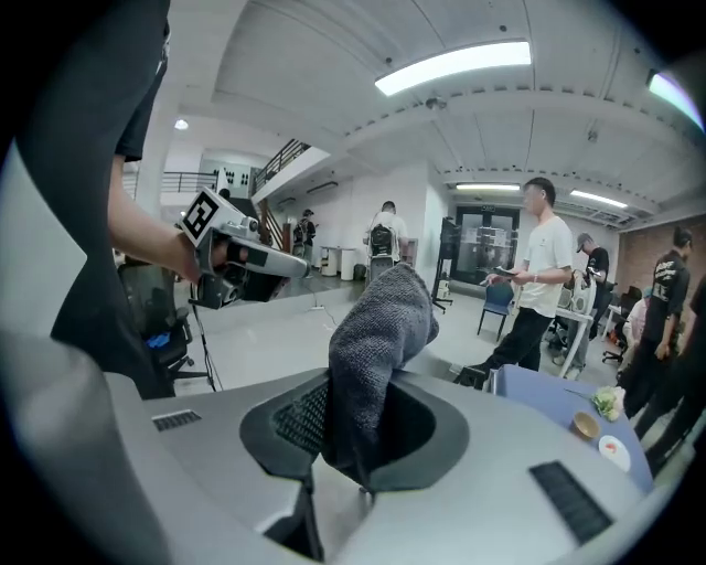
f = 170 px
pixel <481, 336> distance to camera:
2148 mm
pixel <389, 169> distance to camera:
3250 mm
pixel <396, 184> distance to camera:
3214 mm
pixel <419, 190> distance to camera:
2924 mm
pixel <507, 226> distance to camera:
3791 mm
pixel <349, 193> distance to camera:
4093 mm
